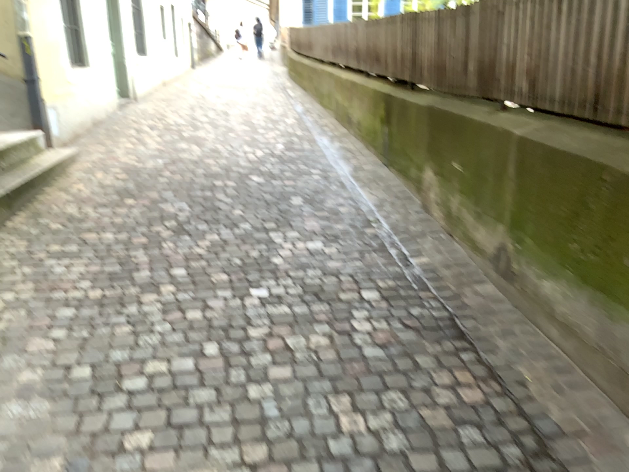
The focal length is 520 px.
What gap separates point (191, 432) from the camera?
1.85 m

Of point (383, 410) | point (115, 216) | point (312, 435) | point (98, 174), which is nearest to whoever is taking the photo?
point (312, 435)

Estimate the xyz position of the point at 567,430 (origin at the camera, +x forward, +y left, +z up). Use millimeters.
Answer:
(1906, -939, -705)

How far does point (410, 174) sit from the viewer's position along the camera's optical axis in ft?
14.7

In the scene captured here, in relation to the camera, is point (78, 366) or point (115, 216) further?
point (115, 216)

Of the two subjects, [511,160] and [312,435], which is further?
[511,160]

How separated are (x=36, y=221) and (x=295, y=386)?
261 cm

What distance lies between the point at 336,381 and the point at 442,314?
0.78 m

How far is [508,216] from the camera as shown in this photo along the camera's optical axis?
2676mm

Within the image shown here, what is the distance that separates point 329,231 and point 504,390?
6.06 feet

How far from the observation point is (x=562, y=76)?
238 cm

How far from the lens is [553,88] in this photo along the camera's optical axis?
2457 mm

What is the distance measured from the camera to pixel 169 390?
6.77ft

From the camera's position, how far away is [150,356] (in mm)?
2270

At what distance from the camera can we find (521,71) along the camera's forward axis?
274 cm

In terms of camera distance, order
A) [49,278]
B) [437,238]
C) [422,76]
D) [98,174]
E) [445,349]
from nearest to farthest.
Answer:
[445,349]
[49,278]
[437,238]
[422,76]
[98,174]

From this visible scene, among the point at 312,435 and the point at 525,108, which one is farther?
the point at 525,108

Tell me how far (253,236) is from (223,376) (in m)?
1.53

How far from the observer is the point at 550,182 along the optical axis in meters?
2.29

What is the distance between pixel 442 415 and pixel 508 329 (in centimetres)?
74

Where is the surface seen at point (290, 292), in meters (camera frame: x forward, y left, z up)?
(2.84, 0.10, -0.30)

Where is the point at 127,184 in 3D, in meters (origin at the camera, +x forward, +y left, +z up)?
(4.64, 1.61, 0.46)

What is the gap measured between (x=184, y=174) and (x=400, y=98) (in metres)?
2.12
